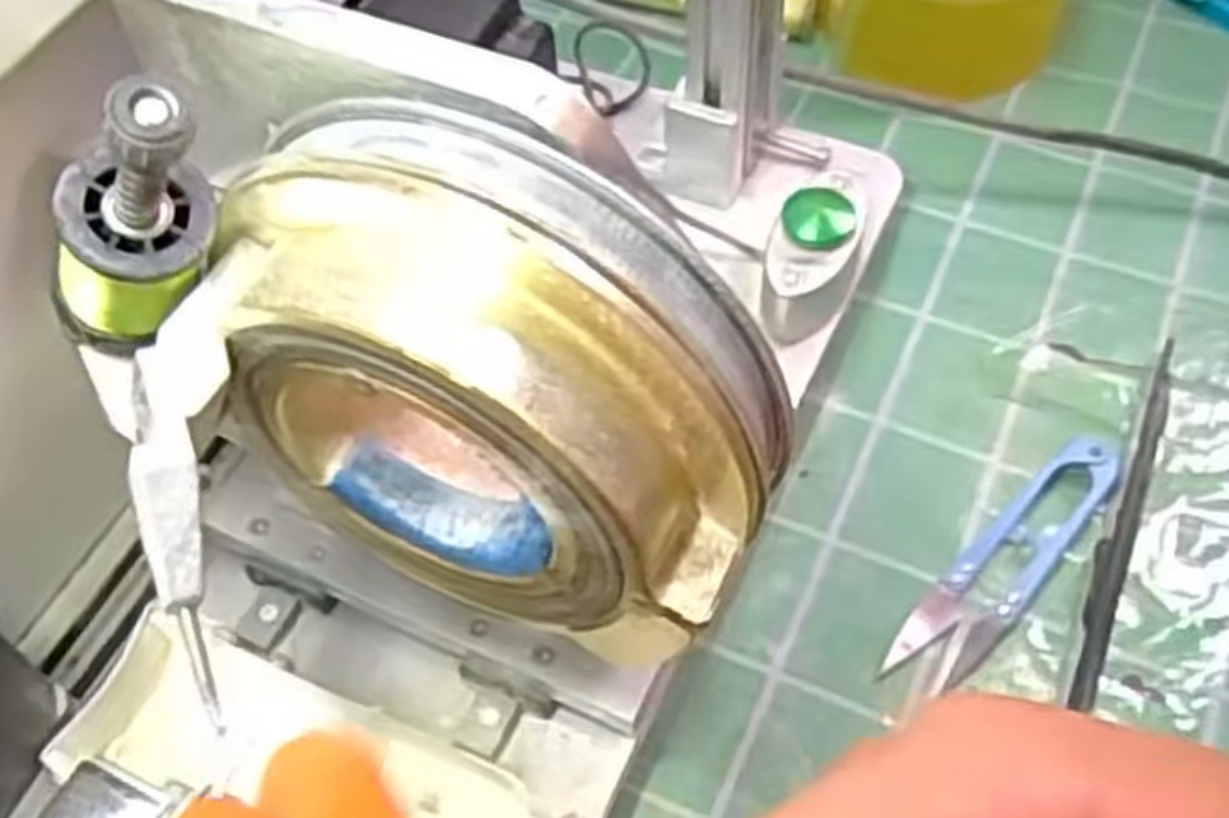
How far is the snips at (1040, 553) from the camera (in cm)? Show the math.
Endpoints: (1086, 437), (882, 679)
True span: about 9.6 cm
Span in the image = sqrt((1086 - 882)^2 + (679 - 437)^2) = 317 px
Focal length: about 1260 px
Distance = focal length * true span / span in the image = 1260 * 9.6 / 317 = 38.2 cm
